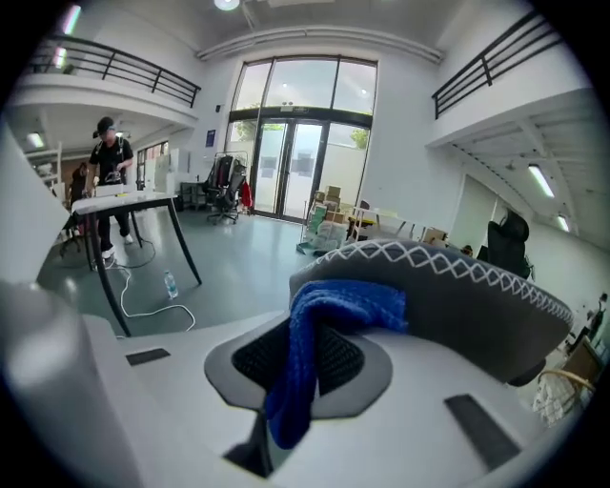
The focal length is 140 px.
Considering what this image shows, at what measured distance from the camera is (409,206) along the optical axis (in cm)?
273.7

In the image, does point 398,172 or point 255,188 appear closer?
point 398,172

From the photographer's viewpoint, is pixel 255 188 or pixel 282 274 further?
pixel 255 188

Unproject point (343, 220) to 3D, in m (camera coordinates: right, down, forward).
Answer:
(0.626, -0.349, 2.344)

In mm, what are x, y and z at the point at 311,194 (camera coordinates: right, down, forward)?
(120, -1121, 3353)

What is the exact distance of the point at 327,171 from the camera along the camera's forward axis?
3109 millimetres

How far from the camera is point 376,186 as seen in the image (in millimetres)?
2778

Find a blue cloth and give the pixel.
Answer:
(329, 310)

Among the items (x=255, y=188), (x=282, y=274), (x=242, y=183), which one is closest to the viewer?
(x=282, y=274)

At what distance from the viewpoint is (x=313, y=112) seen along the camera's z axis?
2.668 metres

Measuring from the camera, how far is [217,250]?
176.8 centimetres

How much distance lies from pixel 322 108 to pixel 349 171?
164.0 centimetres

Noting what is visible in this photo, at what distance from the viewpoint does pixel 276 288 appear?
1300 millimetres

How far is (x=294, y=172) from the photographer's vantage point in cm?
328.3

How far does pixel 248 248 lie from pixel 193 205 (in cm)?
303.9

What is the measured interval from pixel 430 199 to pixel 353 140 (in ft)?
7.242

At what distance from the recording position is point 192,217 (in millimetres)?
2881

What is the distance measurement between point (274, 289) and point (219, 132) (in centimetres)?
416.5
